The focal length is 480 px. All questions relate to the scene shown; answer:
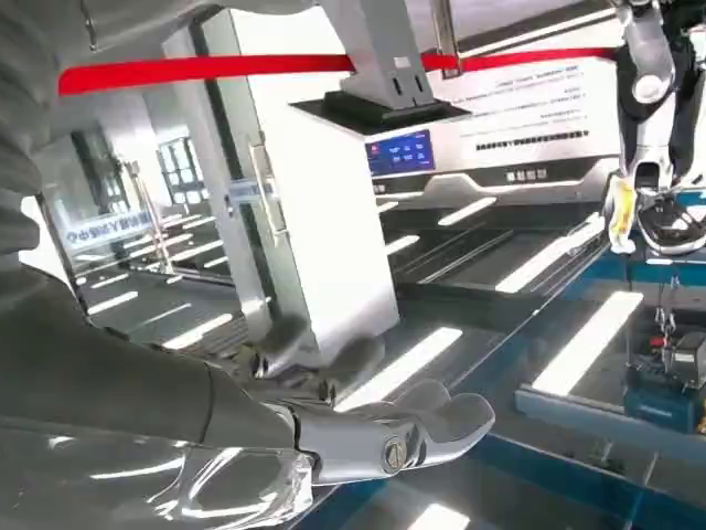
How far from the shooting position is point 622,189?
1.766 m

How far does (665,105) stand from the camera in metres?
1.454

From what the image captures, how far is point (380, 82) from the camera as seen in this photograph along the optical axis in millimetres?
1281

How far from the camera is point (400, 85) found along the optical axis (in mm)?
1315

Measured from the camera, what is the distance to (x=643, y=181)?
5.147 ft

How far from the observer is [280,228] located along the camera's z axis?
3558mm

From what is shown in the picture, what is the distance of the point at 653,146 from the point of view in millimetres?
1506
